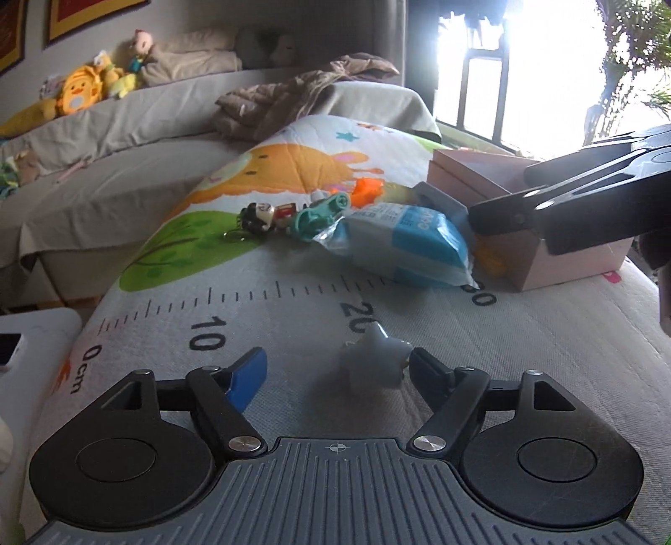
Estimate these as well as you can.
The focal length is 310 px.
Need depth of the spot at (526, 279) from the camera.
It's about 224 mm away.
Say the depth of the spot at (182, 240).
Maybe 285 mm.
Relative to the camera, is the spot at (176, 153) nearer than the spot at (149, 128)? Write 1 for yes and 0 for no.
1
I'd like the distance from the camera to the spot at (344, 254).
About 235 mm.
